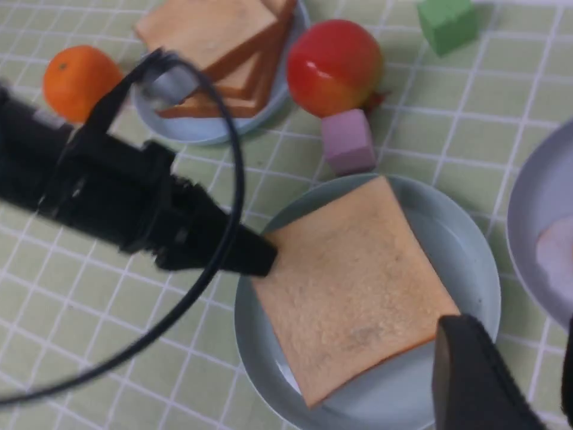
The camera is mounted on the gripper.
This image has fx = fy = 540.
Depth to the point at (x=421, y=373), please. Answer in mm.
344 millimetres

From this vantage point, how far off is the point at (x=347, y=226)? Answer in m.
0.365 metres

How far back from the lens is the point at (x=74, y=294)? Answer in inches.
19.6 inches

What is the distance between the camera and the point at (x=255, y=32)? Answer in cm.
47.1 centimetres

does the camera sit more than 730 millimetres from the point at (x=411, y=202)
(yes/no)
no

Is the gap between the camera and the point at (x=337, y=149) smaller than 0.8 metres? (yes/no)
yes

